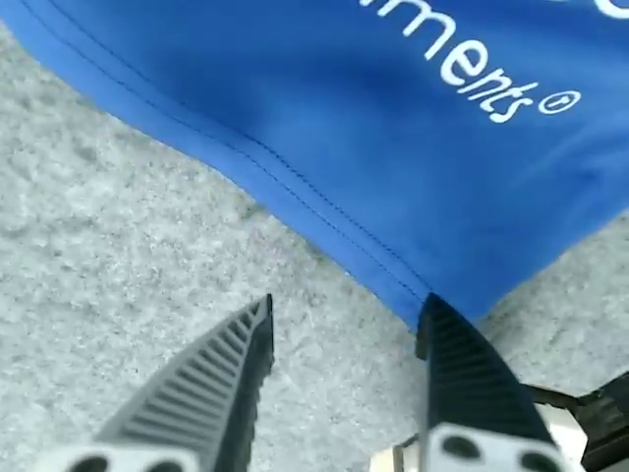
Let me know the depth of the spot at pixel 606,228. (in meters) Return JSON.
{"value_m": 0.184}

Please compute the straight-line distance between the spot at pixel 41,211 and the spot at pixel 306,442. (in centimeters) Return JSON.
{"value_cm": 17.1}

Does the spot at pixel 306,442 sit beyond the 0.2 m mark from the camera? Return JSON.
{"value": true}

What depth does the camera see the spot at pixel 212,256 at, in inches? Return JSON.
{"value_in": 6.9}

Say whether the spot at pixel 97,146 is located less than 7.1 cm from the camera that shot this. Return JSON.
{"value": false}

